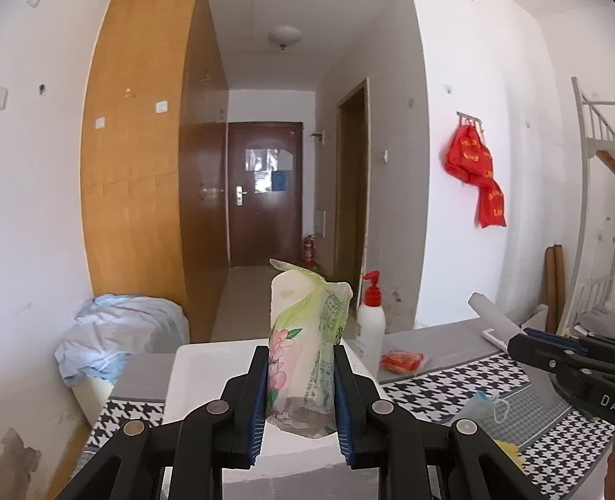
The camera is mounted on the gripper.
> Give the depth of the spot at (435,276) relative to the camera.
roughly 58.4 inches
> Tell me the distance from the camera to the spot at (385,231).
roughly 74.1 inches
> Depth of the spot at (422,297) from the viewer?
roughly 58.9 inches
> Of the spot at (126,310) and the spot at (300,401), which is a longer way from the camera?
the spot at (126,310)
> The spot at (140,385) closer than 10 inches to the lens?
no
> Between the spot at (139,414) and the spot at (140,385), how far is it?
roughly 3.1 inches
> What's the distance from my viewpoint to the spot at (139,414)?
roughly 12.9 inches
